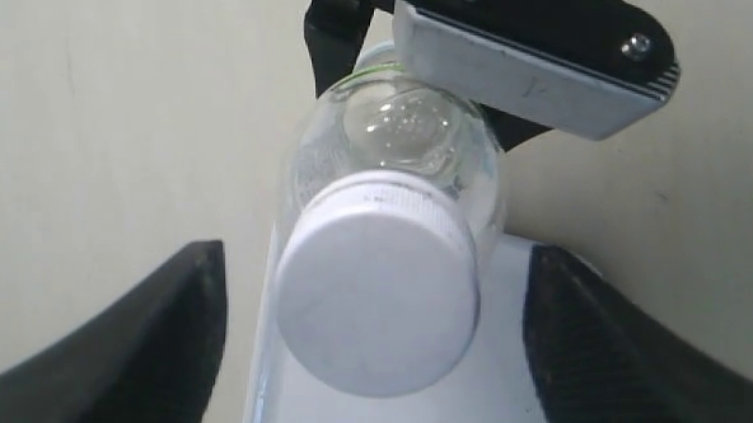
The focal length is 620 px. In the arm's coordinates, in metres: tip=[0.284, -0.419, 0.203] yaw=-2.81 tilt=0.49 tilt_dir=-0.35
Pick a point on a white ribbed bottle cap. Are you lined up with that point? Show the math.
White ribbed bottle cap: at (379, 297)
Spot straight below the gripper: (384, 290)
Gap right in the image ≈ 0.003 m
Gap up in the image ≈ 0.002 m
Image right, in the arm's axes = (cos(yaw), sin(yaw)) = (cos(-2.81), sin(-2.81)) = (-0.946, -0.326)
Image up, in the arm's axes = (-sin(yaw), cos(yaw)) = (0.326, -0.946)
Move = gap right × image right + gap up × image up = 0.003 × (-0.946, -0.326) + 0.002 × (0.326, -0.946) = (-0.002, -0.003) m
Target = tip + move = (0.284, -0.419) + (-0.002, -0.003) = (0.282, -0.422) m
Length of the move = √((-0.002)² + (-0.003)²) = 0.004 m
Lined up (within 0.02 m)? 0.004 < 0.02, so yes
